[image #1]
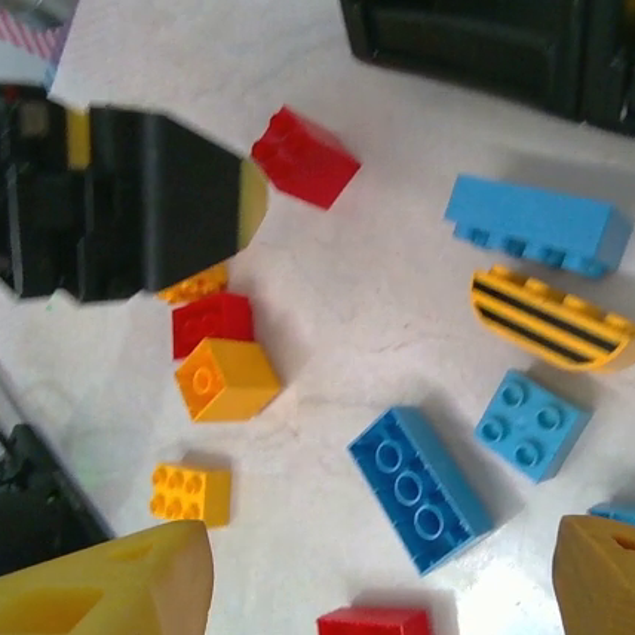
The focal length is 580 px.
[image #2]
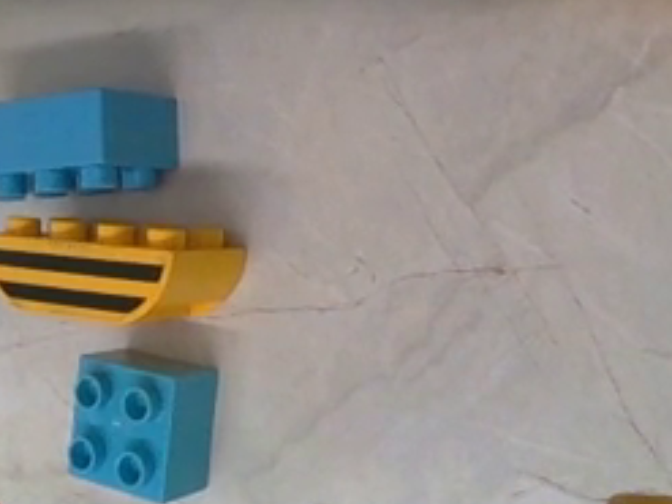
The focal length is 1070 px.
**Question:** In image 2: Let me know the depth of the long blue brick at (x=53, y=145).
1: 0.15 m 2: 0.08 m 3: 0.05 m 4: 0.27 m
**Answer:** 4

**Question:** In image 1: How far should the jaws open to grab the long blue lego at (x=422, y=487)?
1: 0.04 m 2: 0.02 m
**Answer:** 1

